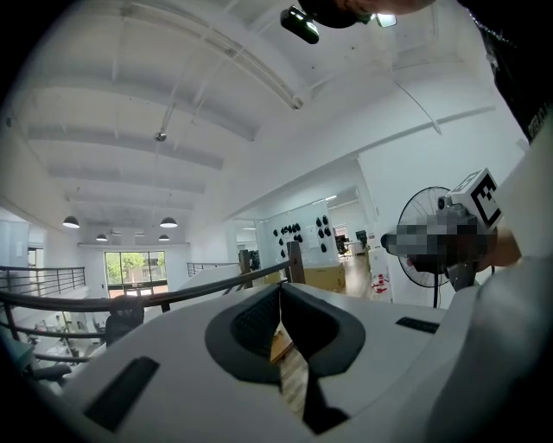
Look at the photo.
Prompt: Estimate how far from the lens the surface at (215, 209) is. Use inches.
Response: 139.0 inches.

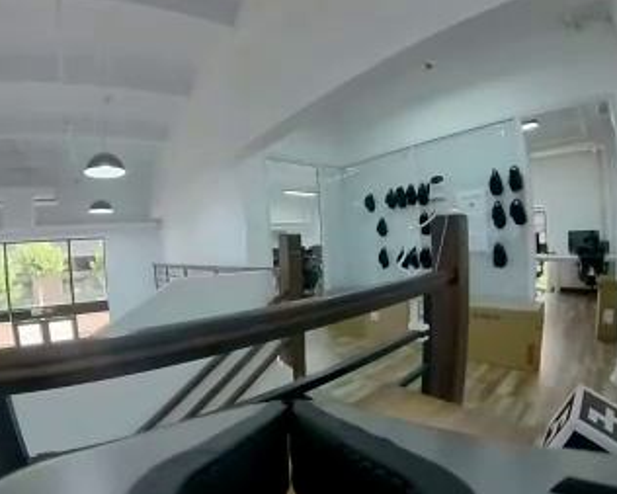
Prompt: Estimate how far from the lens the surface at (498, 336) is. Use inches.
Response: 93.5 inches.

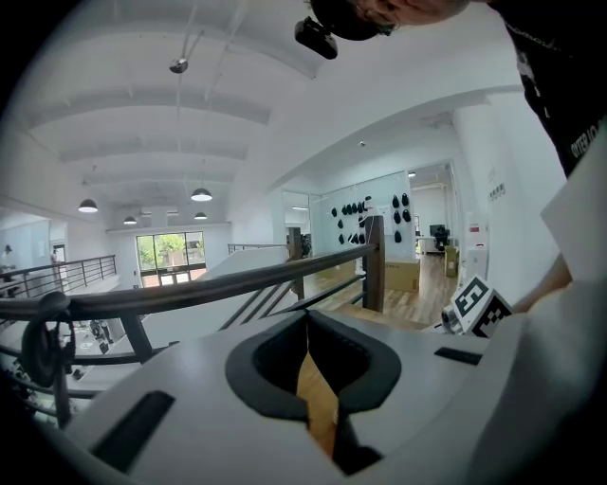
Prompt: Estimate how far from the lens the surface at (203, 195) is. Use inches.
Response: 112.6 inches.

